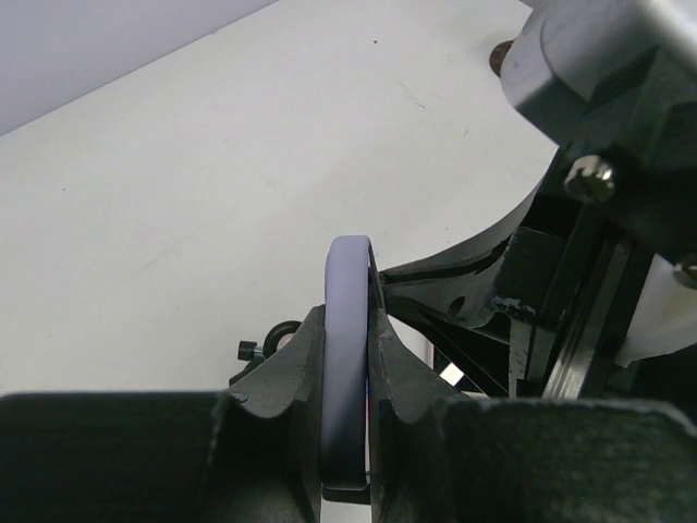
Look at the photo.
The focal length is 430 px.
Quick one: depth of the phone near [346, 376]?
about 0.111 meters

Camera distance of the point at [557, 29]?
about 0.060 meters

please estimate depth for the point at [19, 193]
about 0.427 meters

How far does the camera sit from the point at [180, 385]?
about 0.354 meters

what is the distance from camera to the point at [425, 228] minus the distance to the point at [366, 348]
about 0.309 meters

From this vantage point, how far off is the point at [155, 63]?
about 0.508 meters

What distance separates the phone near [346, 376] from the point at [425, 228]?
about 0.329 meters

Checking: how far is the point at [517, 300] from my camera right now?
about 0.101 meters

